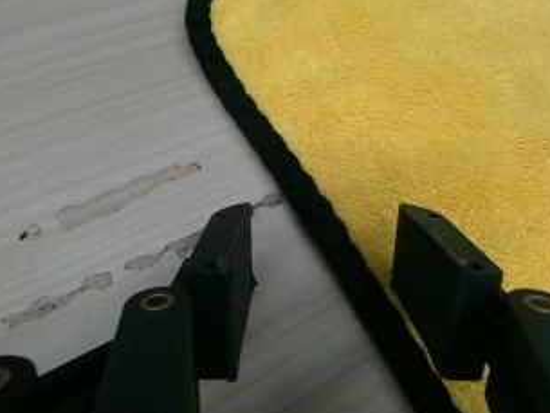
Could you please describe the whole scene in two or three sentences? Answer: A fluffy yellow cloth with a black edge lies on a pale surface with a wood-grain look. The surface has several worn, irregular patches on the left. The black jaws of an open gripper reach in from the bottom of the view.
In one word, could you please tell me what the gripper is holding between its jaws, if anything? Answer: Nothing
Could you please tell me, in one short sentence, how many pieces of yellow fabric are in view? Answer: There is one piece of yellow fabric.
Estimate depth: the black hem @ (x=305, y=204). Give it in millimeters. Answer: ~122 millimetres
